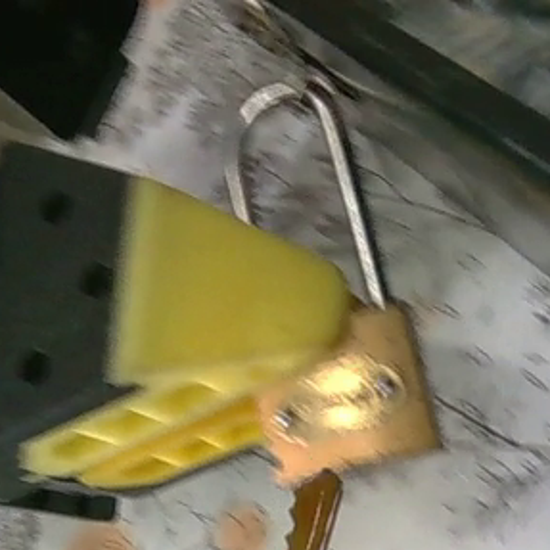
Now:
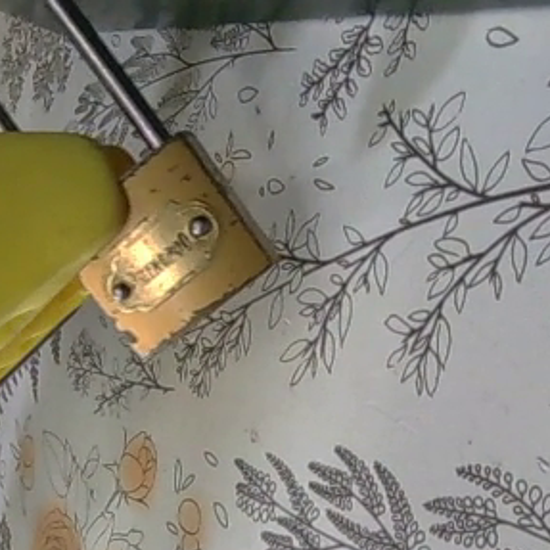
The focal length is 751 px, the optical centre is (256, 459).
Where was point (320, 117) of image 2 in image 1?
[549, 324]
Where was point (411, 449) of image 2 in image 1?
out of view
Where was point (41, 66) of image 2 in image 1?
[205, 100]
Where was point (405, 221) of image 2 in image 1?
out of view
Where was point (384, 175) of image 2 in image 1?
out of view
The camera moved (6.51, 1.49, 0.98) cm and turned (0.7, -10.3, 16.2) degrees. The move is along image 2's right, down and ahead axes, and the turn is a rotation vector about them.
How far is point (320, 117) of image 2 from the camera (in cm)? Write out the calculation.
In image 1: (549, 324)
Lens distortion: small
Corrected for the turn = (549, 324) rotated by (-0.7, 10.3, -16.2) degrees = (661, 219)
Disparity in x = 661 - 320 = 341 px
Pixels from centre = 661 - 256 = 405 px
Depth = (focal length * move right - pixels from centre * move ahead) / disparity = (751 * 6.51 - 405 * 0.98) / 341 = (4889.01 - 396.9) / 341 = 4492.11 / 341 = 13.2 cm
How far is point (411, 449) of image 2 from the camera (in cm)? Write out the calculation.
In image 1: out of view, so can't triangulate
Depth ≈ 11.5 cm
